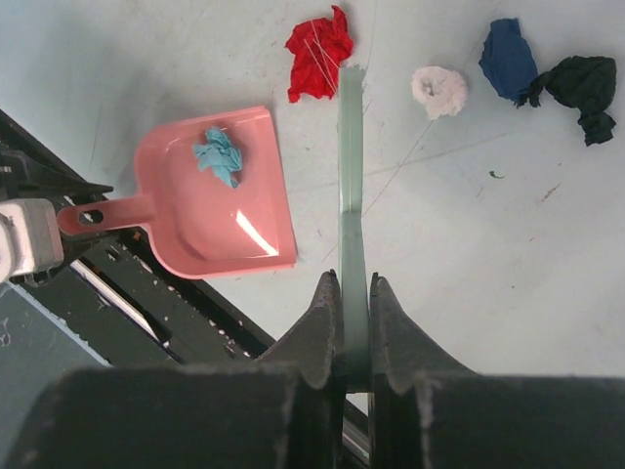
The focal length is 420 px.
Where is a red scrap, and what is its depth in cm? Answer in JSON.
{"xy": [321, 44], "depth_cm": 34.6}
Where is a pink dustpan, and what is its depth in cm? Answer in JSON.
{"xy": [218, 227], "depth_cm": 40.0}
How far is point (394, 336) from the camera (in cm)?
8.9
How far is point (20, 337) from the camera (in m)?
0.462
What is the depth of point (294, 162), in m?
0.377
